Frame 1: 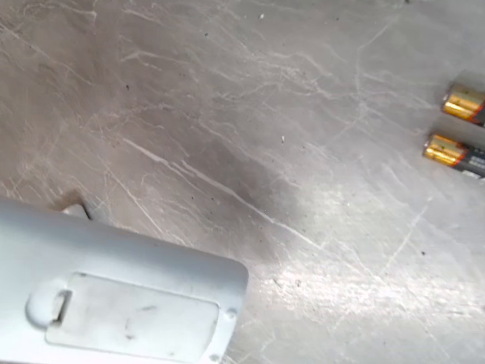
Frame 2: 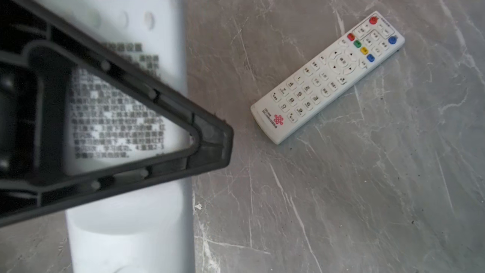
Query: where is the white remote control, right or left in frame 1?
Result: left
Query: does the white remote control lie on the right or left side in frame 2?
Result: right
